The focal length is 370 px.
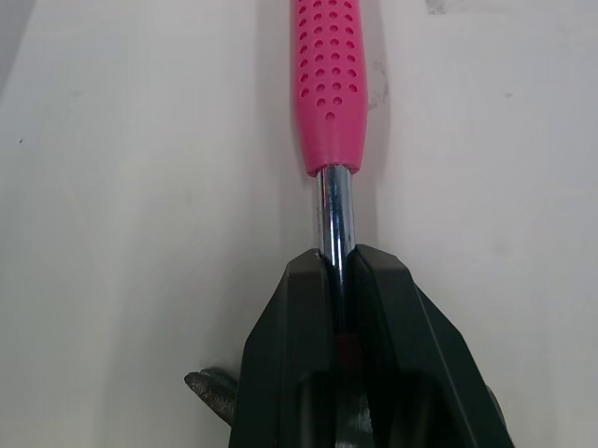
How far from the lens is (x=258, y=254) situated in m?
0.106

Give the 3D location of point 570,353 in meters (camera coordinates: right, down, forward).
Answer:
(0.069, 0.032, 0.092)

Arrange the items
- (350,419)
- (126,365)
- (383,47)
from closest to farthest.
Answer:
1. (350,419)
2. (126,365)
3. (383,47)

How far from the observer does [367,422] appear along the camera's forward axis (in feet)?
0.256

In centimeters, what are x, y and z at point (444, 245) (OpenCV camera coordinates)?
(4.1, 0.5, 10.3)

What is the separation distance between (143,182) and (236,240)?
0.116 ft

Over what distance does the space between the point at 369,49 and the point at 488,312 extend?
90mm

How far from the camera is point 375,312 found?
67 millimetres

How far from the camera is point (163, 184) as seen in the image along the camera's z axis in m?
0.113

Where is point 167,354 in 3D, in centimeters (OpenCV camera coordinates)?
(-3.6, 3.5, 9.9)

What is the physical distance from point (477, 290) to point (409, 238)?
0.074ft

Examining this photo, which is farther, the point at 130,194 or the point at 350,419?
the point at 130,194

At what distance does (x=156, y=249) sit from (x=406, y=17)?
0.371 feet

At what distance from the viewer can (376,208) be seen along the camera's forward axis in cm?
10.7

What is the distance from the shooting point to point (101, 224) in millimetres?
110

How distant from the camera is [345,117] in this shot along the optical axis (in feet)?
0.325

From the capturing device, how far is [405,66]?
120 millimetres

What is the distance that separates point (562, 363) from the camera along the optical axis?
9.1cm

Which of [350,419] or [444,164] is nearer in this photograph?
[350,419]

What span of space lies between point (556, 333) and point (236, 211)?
9.2 centimetres

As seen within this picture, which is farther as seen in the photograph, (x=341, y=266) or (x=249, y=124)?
(x=249, y=124)

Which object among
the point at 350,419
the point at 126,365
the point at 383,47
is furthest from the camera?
the point at 383,47
